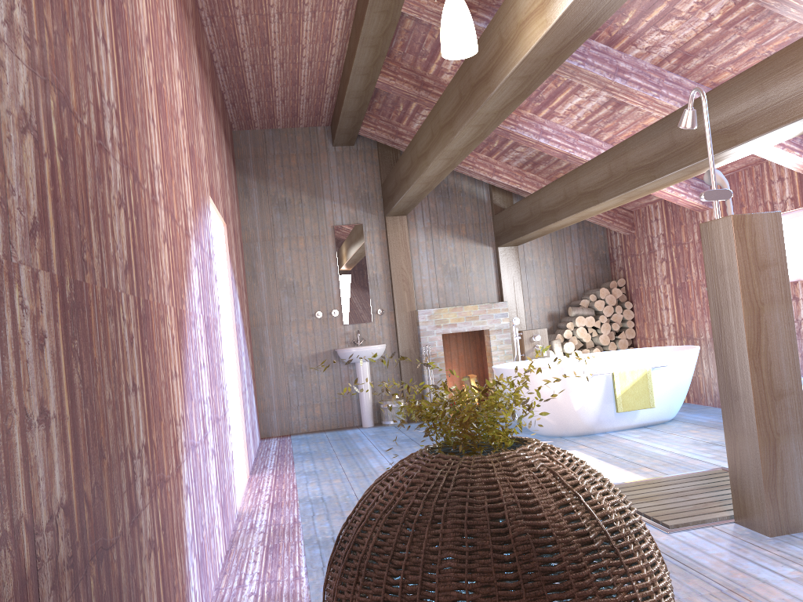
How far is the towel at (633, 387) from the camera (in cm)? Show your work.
Opposite edges: (631, 369), (636, 410)
Actual size ≈ 35.2 cm
Apparent size = √((636 − 631)² + (410 − 369)²) = 41 px
Focal length ≈ 700 px
Distance from the camera = focal length × actual size / apparent size = 700 × 35.2 / 41 = 601.0 cm
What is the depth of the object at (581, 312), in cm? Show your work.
Opposite edges: (567, 311), (595, 312)
Actual size ≈ 32.9 cm
Apparent size = √((595 − 567)² + (312 − 311)²) = 28 px
Distance from the camera = focal length × actual size / apparent size = 700 × 32.9 / 28 = 822.5 cm
